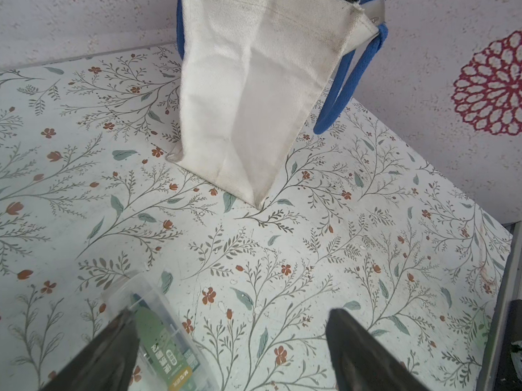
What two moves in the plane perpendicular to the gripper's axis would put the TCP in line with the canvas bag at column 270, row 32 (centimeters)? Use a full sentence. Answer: The sideways and vertical offset from the gripper's axis to the canvas bag at column 270, row 32 is 2.4 centimeters right and 10.2 centimeters up.
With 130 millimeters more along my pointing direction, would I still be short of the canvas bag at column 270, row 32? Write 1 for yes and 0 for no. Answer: 1
